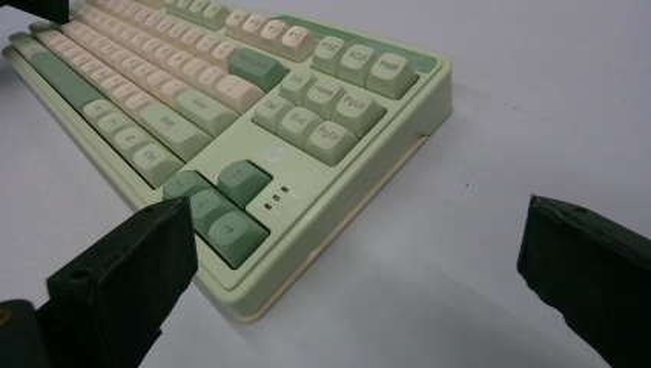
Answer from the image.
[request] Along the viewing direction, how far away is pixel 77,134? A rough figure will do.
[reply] 0.20 meters.
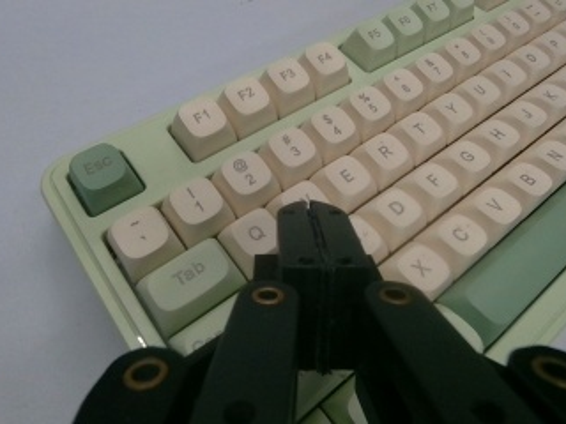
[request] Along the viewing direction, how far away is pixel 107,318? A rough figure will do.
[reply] 0.13 meters.
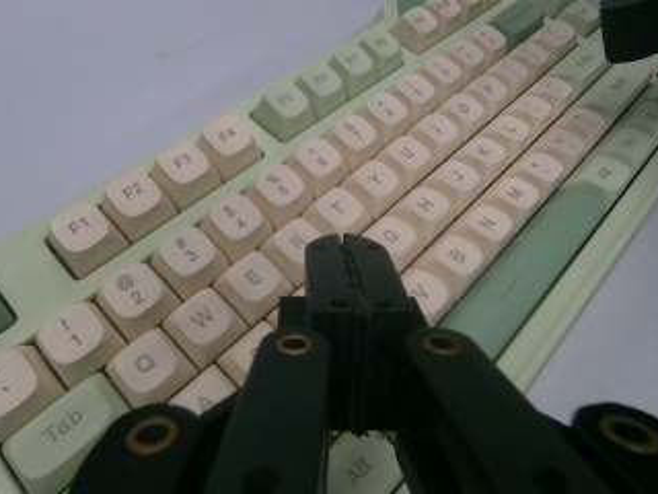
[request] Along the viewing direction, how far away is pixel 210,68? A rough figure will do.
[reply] 0.23 meters.
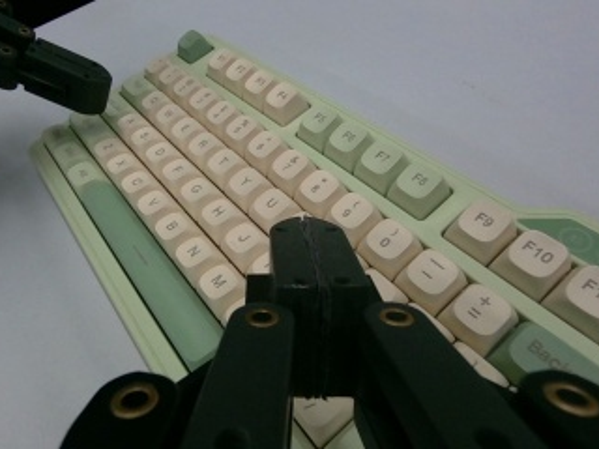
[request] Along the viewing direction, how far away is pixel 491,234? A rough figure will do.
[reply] 0.14 meters.
